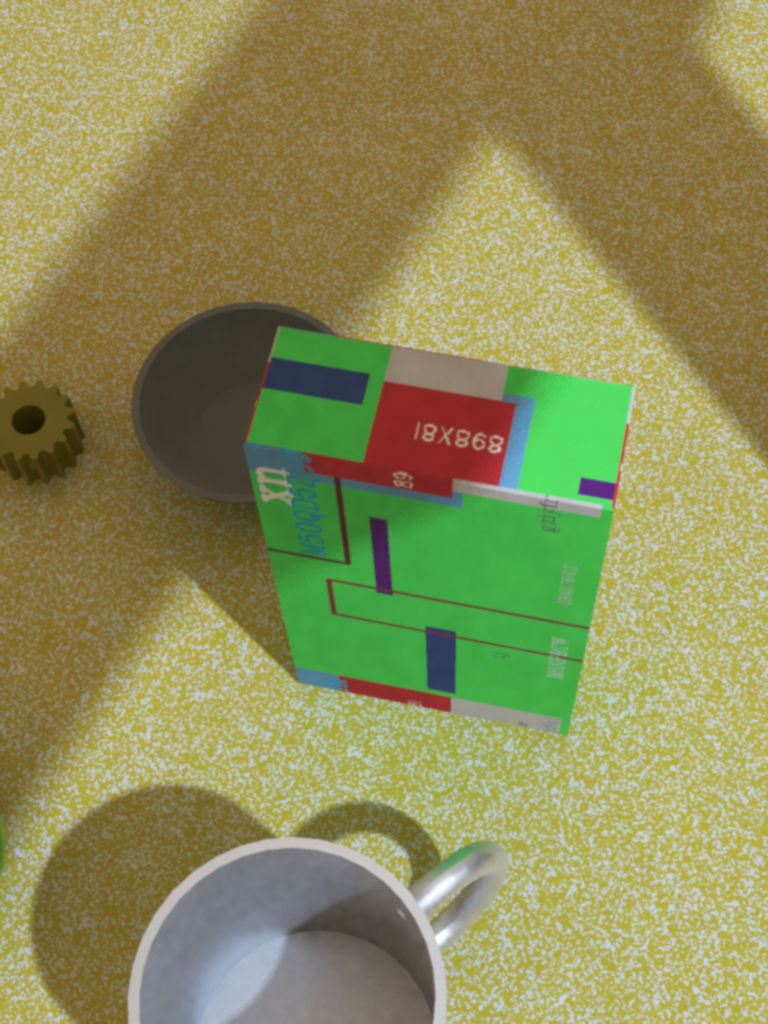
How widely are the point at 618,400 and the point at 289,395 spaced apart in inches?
3.47

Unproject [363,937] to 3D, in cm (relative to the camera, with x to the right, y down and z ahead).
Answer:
(-0.7, 14.2, 53.7)

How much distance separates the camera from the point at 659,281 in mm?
661

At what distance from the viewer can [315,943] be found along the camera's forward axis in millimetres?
541

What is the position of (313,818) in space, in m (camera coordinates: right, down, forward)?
(-0.025, 0.108, 0.564)

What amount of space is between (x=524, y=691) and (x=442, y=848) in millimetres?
64

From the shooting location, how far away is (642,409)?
0.634 m

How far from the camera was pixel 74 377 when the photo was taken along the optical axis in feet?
2.132

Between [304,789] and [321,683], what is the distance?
0.039 metres

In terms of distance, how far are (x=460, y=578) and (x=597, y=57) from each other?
0.337 metres

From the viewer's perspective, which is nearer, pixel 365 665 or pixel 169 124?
pixel 365 665

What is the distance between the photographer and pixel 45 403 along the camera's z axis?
621 mm

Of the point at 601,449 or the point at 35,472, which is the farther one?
the point at 35,472

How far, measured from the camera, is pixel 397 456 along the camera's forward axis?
1.387ft

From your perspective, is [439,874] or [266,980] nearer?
[439,874]

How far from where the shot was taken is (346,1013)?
530 millimetres

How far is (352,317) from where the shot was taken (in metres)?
0.658

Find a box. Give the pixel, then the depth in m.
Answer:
(436, 522), 0.443 m
